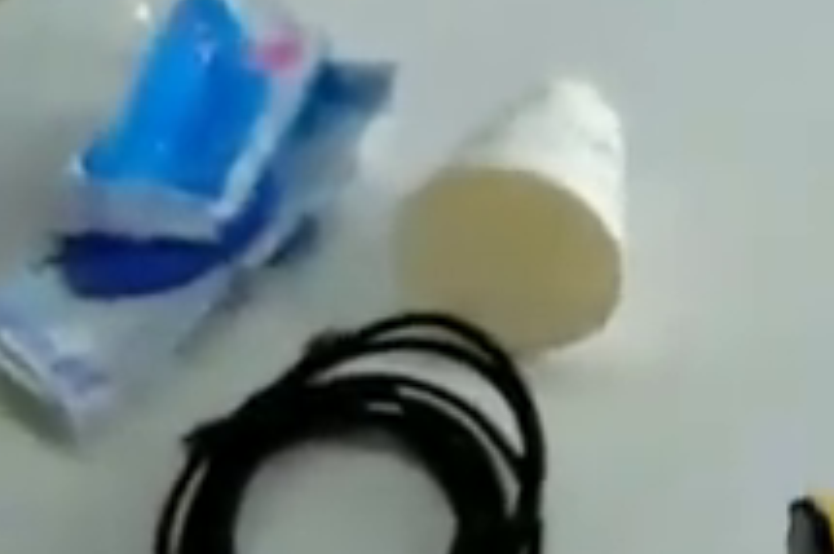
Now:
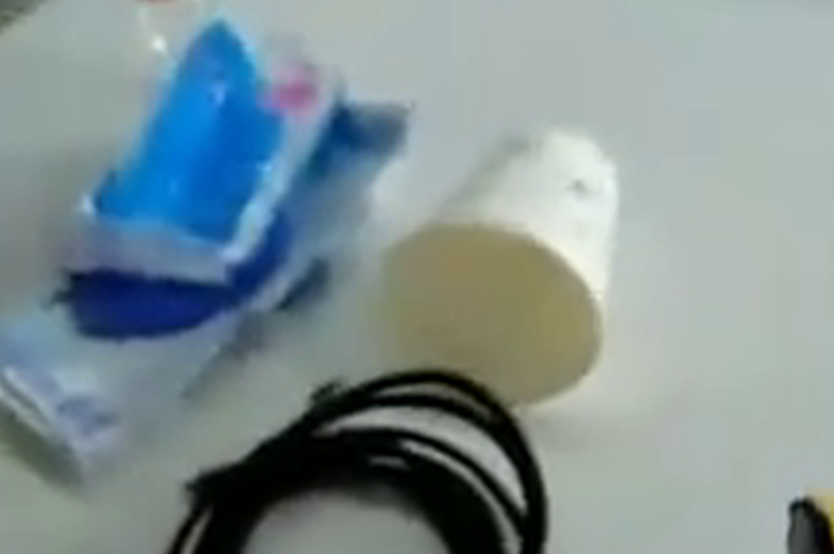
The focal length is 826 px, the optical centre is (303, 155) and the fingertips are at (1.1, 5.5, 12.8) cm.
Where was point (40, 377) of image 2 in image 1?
[34, 338]
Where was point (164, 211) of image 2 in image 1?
[152, 170]
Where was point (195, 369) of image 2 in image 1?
[187, 326]
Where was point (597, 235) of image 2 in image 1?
[610, 183]
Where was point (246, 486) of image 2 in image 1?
[240, 437]
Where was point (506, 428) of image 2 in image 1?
[504, 371]
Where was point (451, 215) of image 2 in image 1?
[469, 160]
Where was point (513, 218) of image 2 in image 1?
[532, 163]
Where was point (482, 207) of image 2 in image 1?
[499, 152]
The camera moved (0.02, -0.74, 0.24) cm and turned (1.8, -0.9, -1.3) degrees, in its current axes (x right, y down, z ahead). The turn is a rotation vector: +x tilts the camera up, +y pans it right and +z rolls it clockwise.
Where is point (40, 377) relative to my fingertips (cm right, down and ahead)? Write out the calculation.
Match in image 1: (34, 338)
Lens distortion: too large to triangulate
Estimated depth ≈ 29.3 cm
Right of the camera ≈ -9.9 cm
Down from the camera ≈ 8.4 cm
Offset = (right, down, depth) − fingertips = (-9.9, 8.4, 29.3) − (1.1, 5.5, 12.8) = (-11.0, 2.9, 16.5) cm
Between the fingers? no
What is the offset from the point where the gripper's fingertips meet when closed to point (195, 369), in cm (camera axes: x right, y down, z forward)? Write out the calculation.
Match in image 1: (187, 326)
Lens distortion: too large to triangulate
Estimated depth ≈ 28.9 cm
Right of the camera ≈ -3.9 cm
Down from the camera ≈ 7.8 cm
Offset = (right, down, depth) − fingertips = (-3.9, 7.8, 28.9) − (1.1, 5.5, 12.8) = (-5.0, 2.3, 16.1) cm
Between the fingers? no
